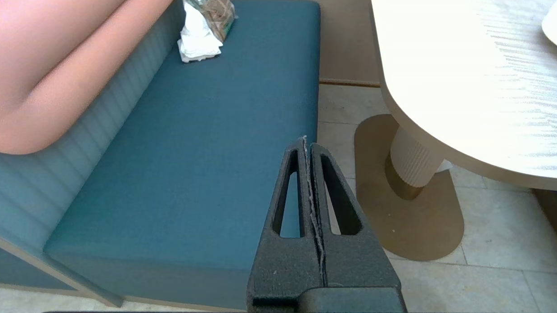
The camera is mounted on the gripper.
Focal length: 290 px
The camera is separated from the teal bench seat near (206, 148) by 73.8 cm.
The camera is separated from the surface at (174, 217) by 61.2 cm.
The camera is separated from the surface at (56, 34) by 54.4 cm.
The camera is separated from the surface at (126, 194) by 65.3 cm.
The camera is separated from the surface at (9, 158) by 52.0 cm.
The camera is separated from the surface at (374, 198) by 111.3 cm.
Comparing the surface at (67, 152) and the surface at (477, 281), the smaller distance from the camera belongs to the surface at (67, 152).
